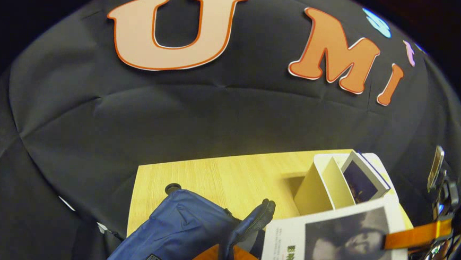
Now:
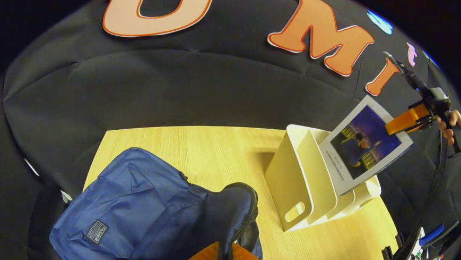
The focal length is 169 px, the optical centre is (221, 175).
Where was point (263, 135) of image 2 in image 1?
[289, 160]
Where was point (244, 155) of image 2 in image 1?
[273, 182]
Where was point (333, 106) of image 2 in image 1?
[349, 123]
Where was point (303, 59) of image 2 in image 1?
[321, 85]
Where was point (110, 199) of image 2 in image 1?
[162, 236]
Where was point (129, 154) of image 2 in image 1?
[177, 196]
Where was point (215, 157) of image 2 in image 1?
[248, 186]
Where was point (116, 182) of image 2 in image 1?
[167, 221]
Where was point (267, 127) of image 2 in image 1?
[291, 151]
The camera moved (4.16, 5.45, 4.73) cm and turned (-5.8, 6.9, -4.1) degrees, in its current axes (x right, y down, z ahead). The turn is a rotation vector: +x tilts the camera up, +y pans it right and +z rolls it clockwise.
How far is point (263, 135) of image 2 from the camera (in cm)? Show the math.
Same point in image 1: (289, 160)
Lens distortion: too large to triangulate
Estimated depth ≈ 65.4 cm
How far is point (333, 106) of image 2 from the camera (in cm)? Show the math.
Same point in image 1: (349, 123)
Lens distortion: too large to triangulate
Estimated depth ≈ 55.8 cm
